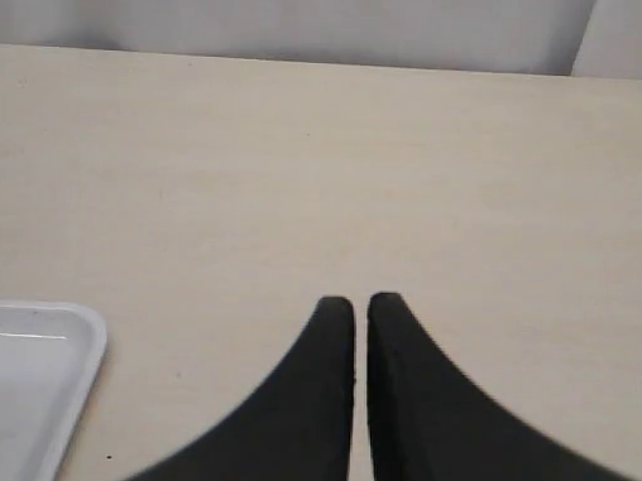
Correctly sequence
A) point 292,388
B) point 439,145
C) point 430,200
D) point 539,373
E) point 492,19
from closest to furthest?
point 292,388 < point 539,373 < point 430,200 < point 439,145 < point 492,19

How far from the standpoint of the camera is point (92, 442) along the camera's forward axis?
316 millimetres

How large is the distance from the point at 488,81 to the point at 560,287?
0.34m

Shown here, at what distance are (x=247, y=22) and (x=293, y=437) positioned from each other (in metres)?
0.67

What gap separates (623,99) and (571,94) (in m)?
0.06

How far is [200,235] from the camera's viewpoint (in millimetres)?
444

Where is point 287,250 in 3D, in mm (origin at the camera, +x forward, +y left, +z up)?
(435, 23, -7)

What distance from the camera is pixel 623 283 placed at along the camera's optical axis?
427mm

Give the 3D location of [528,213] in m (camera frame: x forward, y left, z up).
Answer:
(0.486, -0.163, 0.021)

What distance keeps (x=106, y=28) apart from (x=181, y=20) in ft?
0.28

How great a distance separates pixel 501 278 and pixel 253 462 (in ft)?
1.26

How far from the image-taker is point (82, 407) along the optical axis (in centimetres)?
33.3

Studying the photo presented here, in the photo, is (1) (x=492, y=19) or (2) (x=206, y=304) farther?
(1) (x=492, y=19)

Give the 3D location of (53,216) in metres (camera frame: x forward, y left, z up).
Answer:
(0.452, 0.190, 0.018)

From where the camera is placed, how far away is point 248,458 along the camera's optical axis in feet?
0.21

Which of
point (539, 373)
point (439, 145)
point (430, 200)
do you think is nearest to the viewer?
point (539, 373)

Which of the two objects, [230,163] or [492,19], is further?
[492,19]

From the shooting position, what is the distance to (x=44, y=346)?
0.36 metres

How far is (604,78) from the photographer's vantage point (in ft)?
2.23

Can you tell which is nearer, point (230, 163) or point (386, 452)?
point (386, 452)

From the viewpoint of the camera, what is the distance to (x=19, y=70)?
2.104ft

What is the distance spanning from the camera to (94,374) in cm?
34.2

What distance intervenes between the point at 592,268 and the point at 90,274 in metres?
0.34
